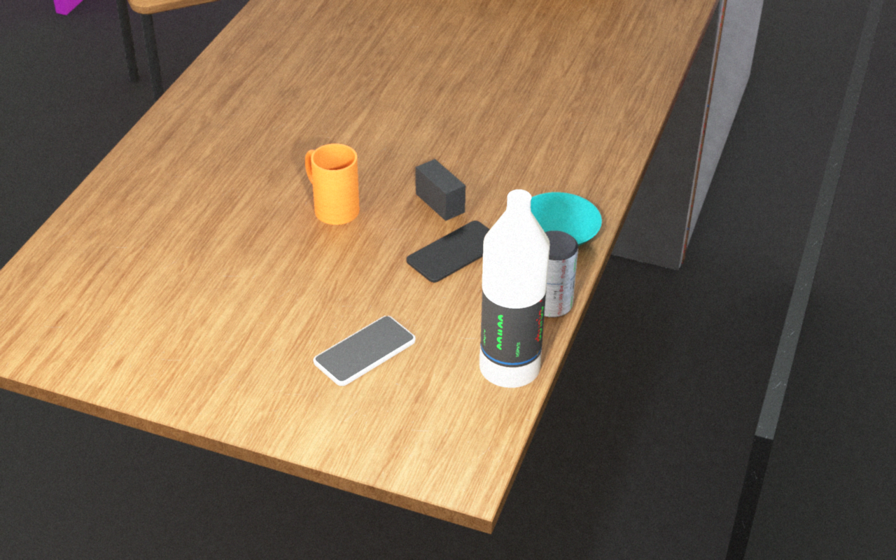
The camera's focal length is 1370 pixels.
Edge to edge, the bottle spans 9 centimeters.
From the viewpoint of this photo, the box is 221 centimeters away.
From one end to the other, the box is roughly 11 centimeters.
Straight-line distance, the box at pixel (x=440, y=190) to the can at pixel (x=561, y=273): 30 centimeters.
The bottle is at a depth of 184 centimeters.
